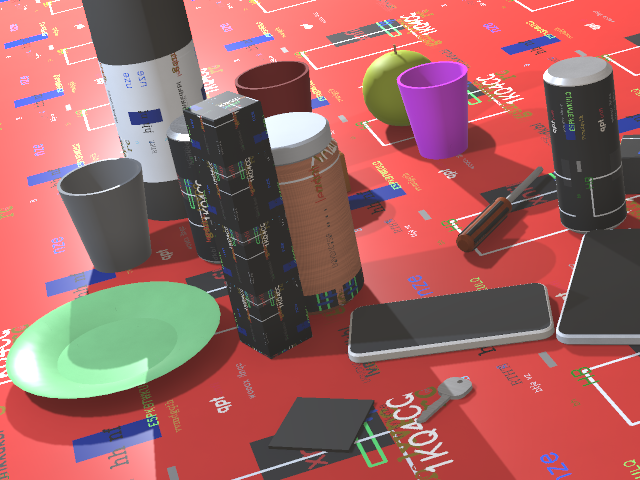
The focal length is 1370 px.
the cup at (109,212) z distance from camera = 116.3cm
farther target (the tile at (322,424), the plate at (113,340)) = The plate
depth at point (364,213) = 120.9cm
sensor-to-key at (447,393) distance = 92.7cm
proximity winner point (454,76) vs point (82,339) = Point (82,339)
